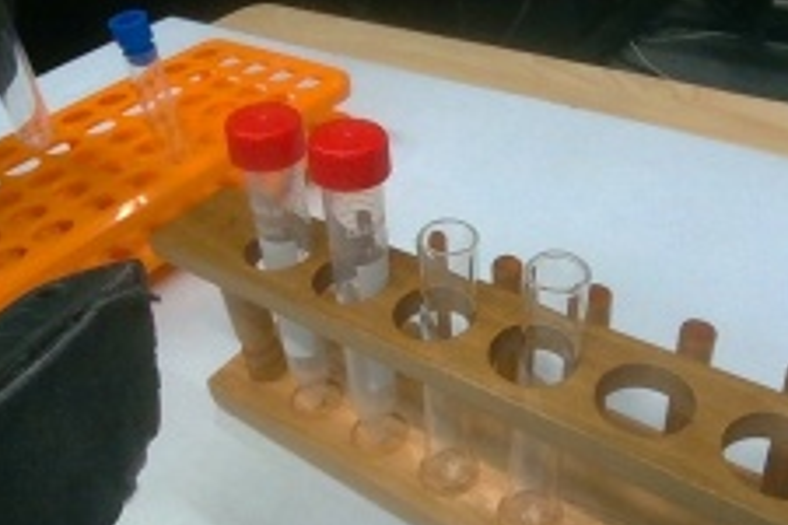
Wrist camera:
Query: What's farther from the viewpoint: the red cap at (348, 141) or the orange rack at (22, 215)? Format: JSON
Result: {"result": "orange rack"}
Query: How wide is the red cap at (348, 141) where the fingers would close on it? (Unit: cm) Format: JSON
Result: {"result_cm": 1.9}
